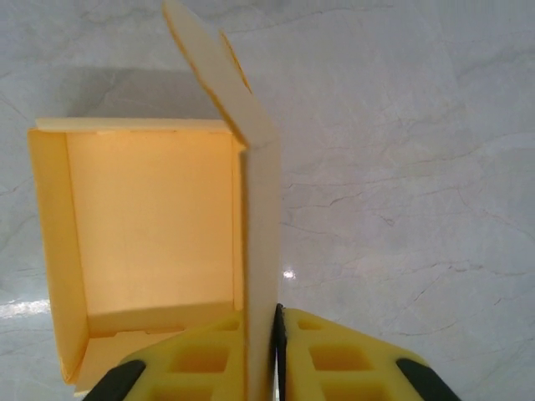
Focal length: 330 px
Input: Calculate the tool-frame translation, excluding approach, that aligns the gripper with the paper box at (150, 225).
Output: Move the gripper 0.076 m left and 0.037 m down.
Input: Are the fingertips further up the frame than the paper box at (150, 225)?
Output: No.
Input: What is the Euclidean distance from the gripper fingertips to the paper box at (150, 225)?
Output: It's 0.145 m.
